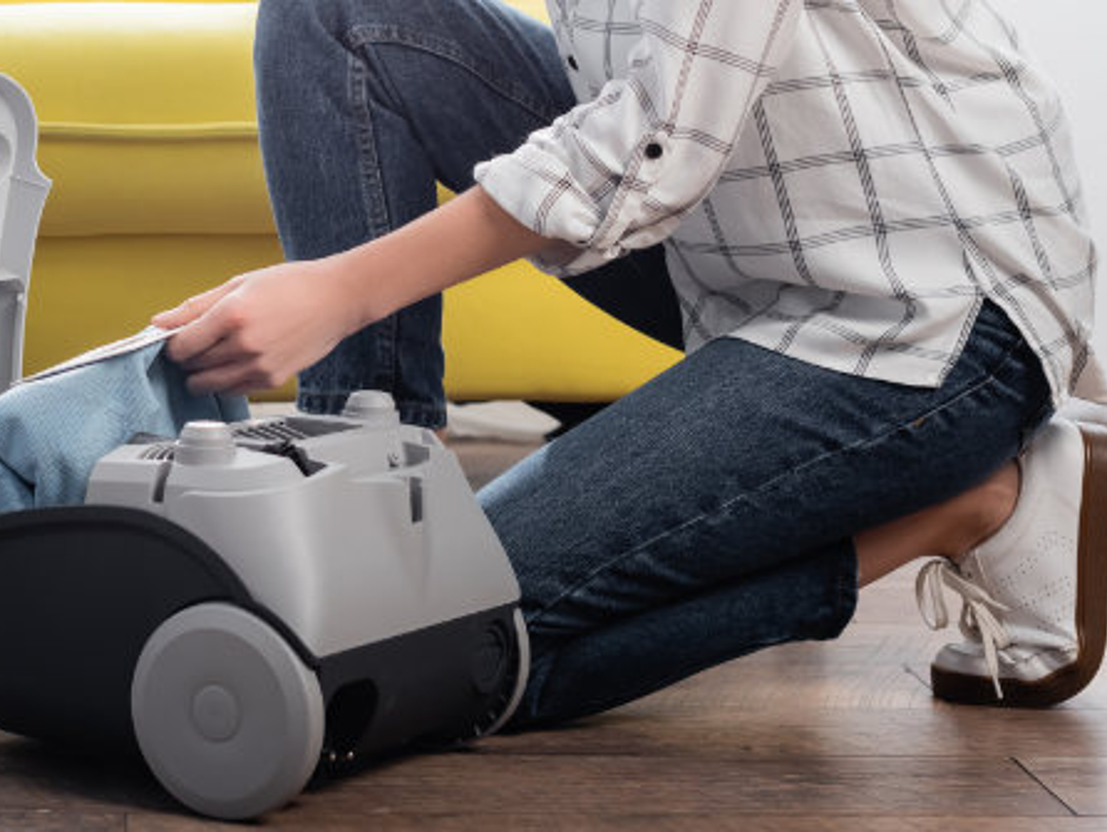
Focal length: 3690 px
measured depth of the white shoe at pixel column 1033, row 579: 235.4 cm
